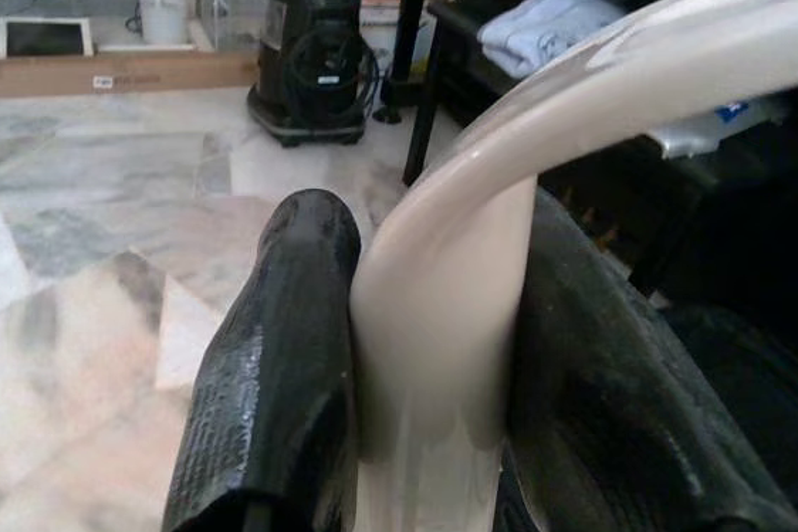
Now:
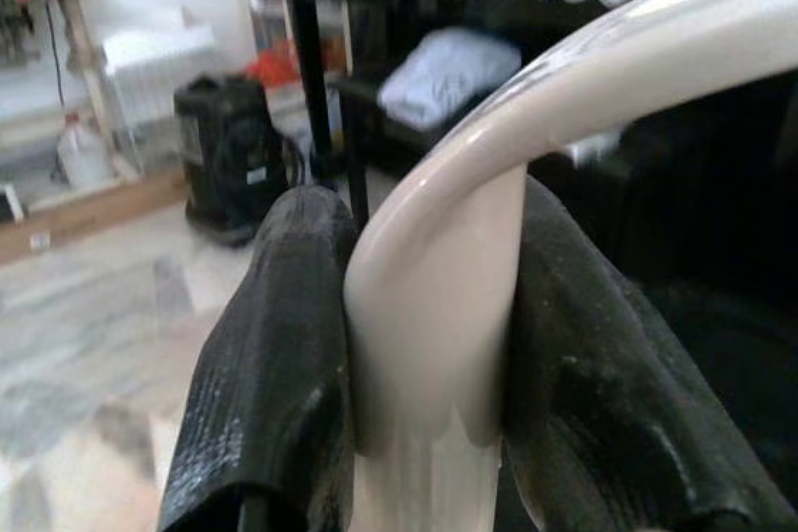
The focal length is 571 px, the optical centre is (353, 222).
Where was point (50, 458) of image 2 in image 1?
[68, 284]
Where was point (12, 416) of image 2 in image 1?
[41, 236]
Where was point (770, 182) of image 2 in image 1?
out of view
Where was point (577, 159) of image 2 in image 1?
[667, 151]
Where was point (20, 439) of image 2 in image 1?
[44, 258]
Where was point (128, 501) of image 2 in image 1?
[129, 344]
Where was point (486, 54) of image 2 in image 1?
[602, 20]
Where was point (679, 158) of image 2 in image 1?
[771, 185]
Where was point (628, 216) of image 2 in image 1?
[695, 227]
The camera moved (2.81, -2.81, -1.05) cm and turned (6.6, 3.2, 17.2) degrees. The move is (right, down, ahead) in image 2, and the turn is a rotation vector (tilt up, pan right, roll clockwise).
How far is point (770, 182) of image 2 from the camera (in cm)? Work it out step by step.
Match in image 1: out of view, so can't triangulate
Depth ≈ 84.4 cm
